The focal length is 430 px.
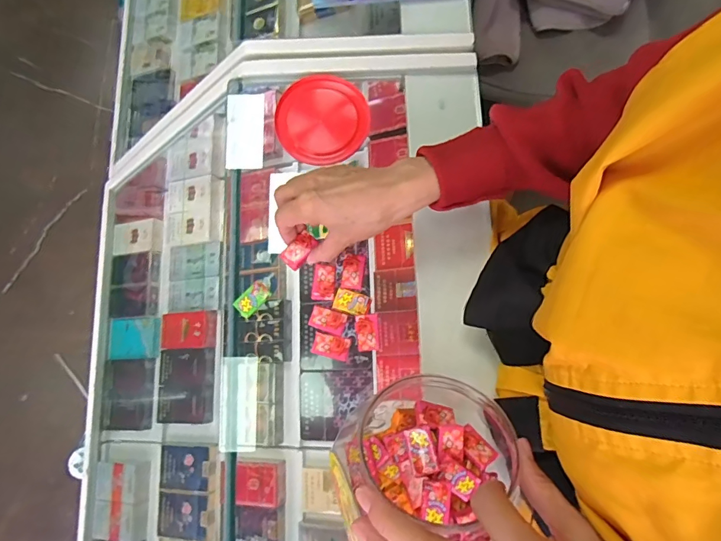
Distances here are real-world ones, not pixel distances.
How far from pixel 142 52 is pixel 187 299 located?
488 mm

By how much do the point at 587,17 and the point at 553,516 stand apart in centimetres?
107.0

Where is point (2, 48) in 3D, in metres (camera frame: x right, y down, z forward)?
(-1.156, -0.714, 1.414)

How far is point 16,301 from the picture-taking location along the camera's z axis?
1.26 metres

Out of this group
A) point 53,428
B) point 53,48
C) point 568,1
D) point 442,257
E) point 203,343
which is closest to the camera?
point 442,257

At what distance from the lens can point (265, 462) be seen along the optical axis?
58.5 cm

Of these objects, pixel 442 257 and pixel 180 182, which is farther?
pixel 180 182

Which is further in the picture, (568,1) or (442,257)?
(568,1)

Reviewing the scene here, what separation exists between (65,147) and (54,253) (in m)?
0.34

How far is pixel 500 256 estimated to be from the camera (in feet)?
1.32

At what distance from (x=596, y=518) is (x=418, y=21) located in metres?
0.51

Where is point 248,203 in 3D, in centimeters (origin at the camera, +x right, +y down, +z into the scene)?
(-17.2, -10.3, 66.7)

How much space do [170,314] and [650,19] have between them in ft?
3.70

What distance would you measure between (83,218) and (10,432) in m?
0.64

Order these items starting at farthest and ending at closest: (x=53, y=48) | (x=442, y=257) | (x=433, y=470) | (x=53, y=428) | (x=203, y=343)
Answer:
(x=53, y=48), (x=53, y=428), (x=203, y=343), (x=442, y=257), (x=433, y=470)

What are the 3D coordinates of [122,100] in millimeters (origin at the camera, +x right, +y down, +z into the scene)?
(-439, -312, 803)

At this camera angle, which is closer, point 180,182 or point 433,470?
point 433,470

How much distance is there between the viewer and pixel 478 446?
0.35m

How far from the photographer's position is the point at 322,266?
1.414ft

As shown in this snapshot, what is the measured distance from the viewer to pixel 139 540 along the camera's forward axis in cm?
62.7

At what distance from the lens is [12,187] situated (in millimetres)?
1347

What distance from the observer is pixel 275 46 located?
1.619ft

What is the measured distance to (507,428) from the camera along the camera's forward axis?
287 mm
